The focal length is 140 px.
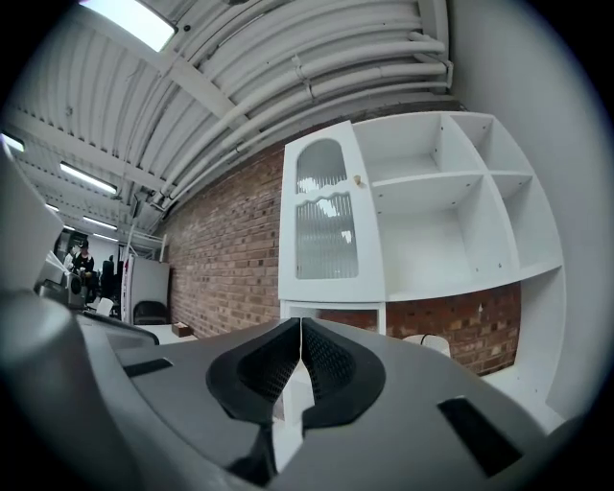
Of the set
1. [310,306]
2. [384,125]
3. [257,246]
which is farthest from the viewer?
[257,246]

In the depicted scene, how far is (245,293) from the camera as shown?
88.6 cm

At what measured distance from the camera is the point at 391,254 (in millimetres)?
519

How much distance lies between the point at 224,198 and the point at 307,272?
132.1 cm

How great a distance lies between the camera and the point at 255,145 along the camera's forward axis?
1188 mm

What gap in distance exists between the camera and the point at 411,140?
0.472 metres

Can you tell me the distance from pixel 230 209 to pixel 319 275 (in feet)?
3.709

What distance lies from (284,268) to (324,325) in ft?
1.149

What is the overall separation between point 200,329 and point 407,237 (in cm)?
165.9

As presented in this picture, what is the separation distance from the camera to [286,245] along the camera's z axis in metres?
0.447

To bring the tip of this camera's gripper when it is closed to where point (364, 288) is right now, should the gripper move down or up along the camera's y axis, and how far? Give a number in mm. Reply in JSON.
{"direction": "down", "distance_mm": 49}

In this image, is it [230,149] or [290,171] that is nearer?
[290,171]

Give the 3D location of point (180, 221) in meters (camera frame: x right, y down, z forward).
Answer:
(-1.897, -0.375, 1.771)

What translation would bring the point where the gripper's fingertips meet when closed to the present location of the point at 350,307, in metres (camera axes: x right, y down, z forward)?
(0.119, 0.102, 0.233)

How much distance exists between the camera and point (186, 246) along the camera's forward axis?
4.777ft

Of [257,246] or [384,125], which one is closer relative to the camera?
[384,125]

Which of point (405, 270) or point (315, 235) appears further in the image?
point (405, 270)

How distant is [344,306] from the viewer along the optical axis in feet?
1.133

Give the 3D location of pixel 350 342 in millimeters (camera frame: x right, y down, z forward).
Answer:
(24, 52, 67)

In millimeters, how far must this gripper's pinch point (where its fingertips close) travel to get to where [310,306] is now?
306

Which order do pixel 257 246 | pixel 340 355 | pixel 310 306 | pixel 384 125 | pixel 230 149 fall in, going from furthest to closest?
pixel 230 149 > pixel 257 246 > pixel 384 125 > pixel 310 306 > pixel 340 355

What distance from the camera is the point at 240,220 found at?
1.073 m

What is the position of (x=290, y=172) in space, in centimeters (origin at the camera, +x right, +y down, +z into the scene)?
(-6.1, -28.2, 51.6)

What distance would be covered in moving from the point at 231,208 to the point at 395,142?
125.2 cm

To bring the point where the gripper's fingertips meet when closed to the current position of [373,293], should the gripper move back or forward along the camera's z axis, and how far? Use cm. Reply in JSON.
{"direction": "forward", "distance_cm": 20.6}

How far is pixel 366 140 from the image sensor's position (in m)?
0.516

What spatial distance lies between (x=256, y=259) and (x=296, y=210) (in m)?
0.570
